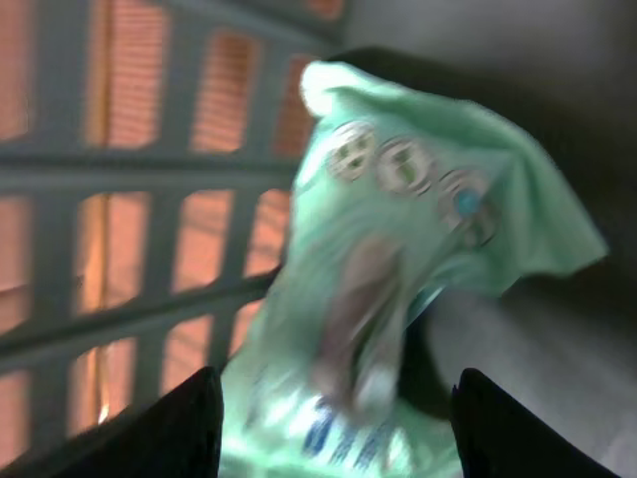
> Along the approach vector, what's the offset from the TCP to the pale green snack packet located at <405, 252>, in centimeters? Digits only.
1.8
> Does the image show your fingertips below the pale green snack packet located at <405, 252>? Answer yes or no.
yes
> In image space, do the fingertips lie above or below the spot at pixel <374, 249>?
below
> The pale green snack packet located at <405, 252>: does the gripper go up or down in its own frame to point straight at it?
up
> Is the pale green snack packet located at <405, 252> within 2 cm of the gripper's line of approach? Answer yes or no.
no
